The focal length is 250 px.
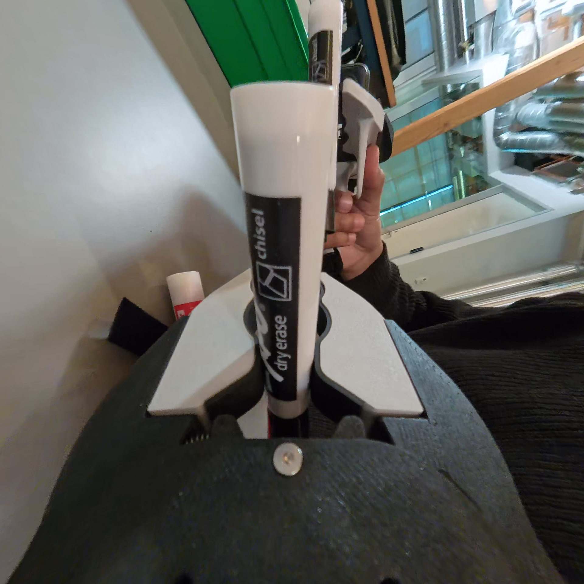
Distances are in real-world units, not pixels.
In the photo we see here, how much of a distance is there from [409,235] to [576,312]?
11.756 feet

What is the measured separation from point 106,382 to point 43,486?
37 mm

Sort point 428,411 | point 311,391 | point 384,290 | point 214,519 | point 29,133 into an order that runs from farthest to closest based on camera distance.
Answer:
point 384,290, point 29,133, point 311,391, point 428,411, point 214,519

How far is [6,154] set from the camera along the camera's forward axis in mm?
100

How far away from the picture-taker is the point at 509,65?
2769 millimetres

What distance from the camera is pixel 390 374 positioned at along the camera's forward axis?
0.072 metres

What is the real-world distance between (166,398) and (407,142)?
2995 millimetres

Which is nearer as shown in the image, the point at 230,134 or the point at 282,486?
the point at 282,486

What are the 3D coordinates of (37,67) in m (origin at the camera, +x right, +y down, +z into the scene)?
(-0.125, -0.110, 0.120)

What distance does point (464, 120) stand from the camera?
2217mm

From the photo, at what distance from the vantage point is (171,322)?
14.8cm

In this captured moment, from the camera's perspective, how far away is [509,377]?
25.4cm

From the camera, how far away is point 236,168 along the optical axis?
0.915ft

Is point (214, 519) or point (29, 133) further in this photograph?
point (29, 133)

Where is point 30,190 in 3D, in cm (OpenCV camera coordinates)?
(-11.1, -4.3, 10.4)

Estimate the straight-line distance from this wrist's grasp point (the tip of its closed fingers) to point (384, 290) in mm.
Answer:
244

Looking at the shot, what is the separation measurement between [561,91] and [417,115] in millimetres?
3208

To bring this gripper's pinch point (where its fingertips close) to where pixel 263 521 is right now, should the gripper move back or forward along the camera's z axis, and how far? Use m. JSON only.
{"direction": "back", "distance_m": 0.103}

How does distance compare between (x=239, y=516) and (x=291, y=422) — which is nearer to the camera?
(x=239, y=516)

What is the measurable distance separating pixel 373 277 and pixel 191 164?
240 millimetres

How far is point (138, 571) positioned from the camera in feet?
0.122

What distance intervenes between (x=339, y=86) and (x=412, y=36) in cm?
719.0

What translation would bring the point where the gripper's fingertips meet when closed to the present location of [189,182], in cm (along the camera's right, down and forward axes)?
(-8.1, -8.0, 5.3)

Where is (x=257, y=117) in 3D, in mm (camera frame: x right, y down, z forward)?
(-6, -29, 40)

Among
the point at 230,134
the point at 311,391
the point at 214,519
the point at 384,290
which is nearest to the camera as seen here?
the point at 214,519

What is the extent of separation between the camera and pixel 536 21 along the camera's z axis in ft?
8.330

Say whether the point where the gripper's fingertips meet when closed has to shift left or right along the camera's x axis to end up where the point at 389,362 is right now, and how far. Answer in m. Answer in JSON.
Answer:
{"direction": "right", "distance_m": 0.032}
